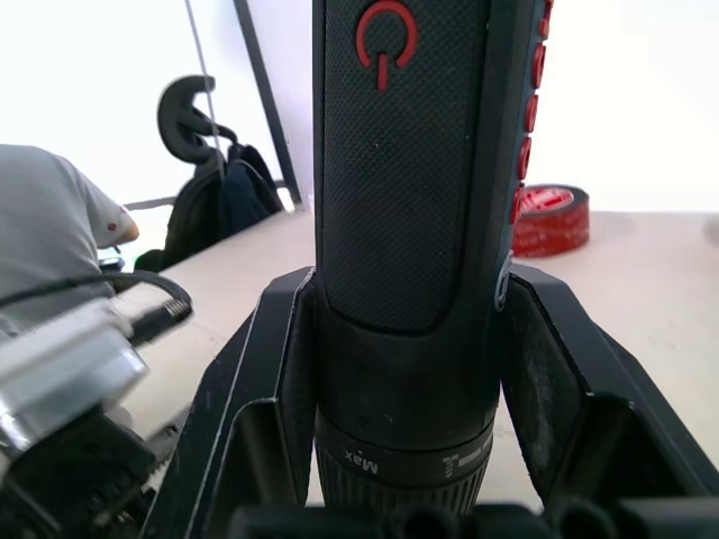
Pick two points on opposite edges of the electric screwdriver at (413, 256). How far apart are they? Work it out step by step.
Actual size ≈ 3.3 cm
Edges: (317, 256), (510, 256)
Size in the image = 510 − 317 = 193 px
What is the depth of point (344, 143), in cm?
6.7
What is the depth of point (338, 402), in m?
0.083
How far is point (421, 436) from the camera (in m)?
0.079
